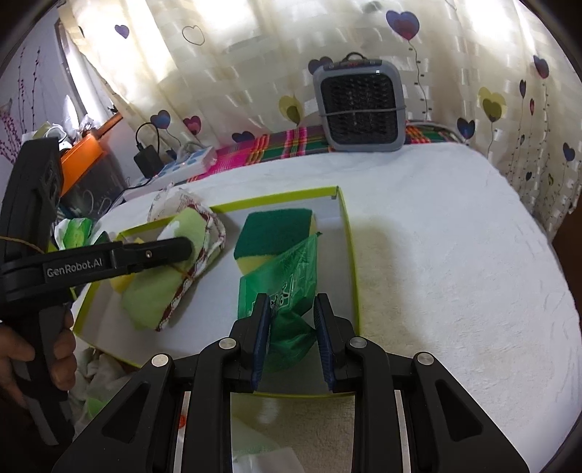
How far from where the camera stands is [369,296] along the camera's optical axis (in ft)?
0.473

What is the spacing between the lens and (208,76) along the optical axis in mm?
313

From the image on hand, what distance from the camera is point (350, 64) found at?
204 mm

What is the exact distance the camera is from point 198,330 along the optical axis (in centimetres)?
15.3

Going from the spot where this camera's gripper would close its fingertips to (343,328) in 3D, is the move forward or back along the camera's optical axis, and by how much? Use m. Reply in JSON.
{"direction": "back", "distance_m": 0.042}

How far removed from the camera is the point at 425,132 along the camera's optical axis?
0.998 ft

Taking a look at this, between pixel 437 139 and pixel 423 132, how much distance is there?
3.3cm

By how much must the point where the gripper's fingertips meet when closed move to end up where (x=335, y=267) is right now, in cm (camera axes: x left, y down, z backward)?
(-3.3, -1.9, -3.3)

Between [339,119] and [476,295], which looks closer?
[476,295]

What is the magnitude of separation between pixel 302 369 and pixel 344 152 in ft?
0.907

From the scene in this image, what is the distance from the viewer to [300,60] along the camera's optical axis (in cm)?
28.8

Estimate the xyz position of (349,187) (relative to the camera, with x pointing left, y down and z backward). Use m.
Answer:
(-0.064, -0.060, -0.226)

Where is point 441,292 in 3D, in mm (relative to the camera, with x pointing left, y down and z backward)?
(-107, 34, -128)

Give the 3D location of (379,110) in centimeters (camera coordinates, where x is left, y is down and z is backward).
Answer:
(-11.3, -16.7, -22.6)

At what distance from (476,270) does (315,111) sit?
37.7cm

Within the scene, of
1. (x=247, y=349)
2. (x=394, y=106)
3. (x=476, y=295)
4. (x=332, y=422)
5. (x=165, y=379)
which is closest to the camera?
(x=165, y=379)

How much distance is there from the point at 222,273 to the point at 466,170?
0.294 meters

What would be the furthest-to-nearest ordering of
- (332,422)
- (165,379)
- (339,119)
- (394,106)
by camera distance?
1. (339,119)
2. (394,106)
3. (332,422)
4. (165,379)

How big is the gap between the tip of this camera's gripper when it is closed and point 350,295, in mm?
43

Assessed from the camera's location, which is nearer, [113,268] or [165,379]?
[165,379]

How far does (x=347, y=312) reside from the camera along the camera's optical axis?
0.137m

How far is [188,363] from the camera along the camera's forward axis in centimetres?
6.8

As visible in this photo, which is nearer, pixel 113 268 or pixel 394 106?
pixel 113 268

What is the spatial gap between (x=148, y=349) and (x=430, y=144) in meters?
0.429

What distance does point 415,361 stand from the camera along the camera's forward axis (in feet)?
0.205

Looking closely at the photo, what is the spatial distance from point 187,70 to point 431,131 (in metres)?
0.464

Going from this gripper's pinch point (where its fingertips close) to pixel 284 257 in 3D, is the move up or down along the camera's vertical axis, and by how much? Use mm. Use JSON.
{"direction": "up", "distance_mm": 28}
